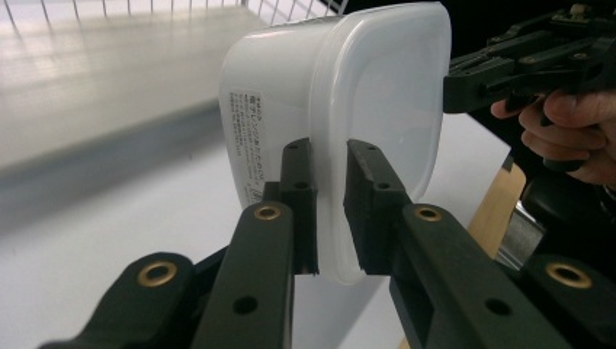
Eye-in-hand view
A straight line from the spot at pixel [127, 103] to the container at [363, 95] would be 21 centimetres long.
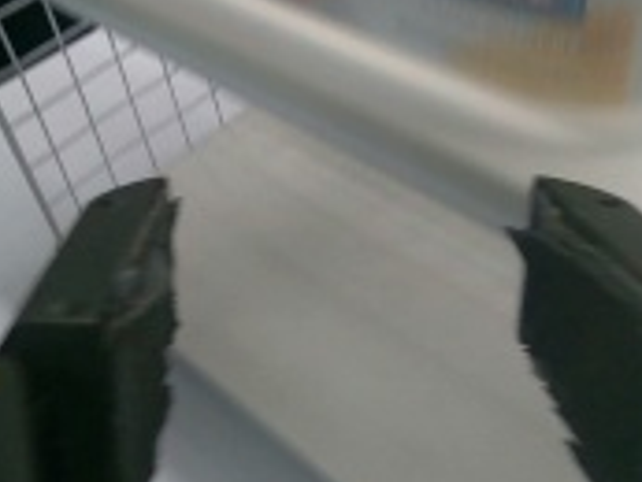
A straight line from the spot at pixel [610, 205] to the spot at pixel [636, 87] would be 3 centimetres long.
